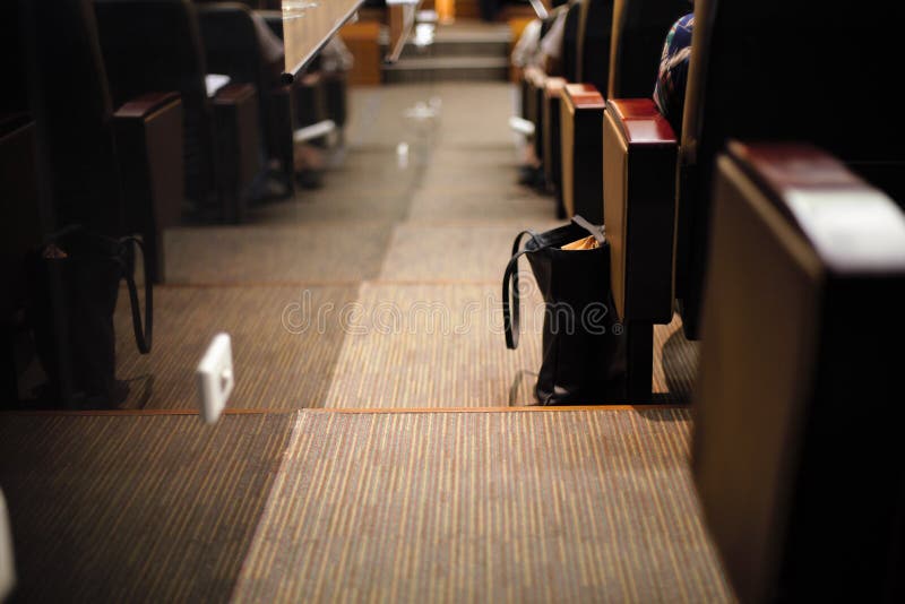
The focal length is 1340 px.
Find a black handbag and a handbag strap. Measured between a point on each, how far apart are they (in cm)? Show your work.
Black handbag: pixel (570, 316), depth ~ 278.2 cm
Handbag strap: pixel (513, 292), depth ~ 289.5 cm
Gap across the image ~ 12.6 cm
Depth gap = 289.5 - 278.2 = 11.3 cm
Straight-line distance = sqrt(gap across the image**2 + depth gap**2) = sqrt(12.6**2 + 11.3**2) = 16.9 cm
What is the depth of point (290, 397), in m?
2.85
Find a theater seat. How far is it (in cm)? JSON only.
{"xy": [640, 227], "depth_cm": 258.0}
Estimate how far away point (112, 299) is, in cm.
269.9
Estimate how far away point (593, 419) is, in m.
2.65
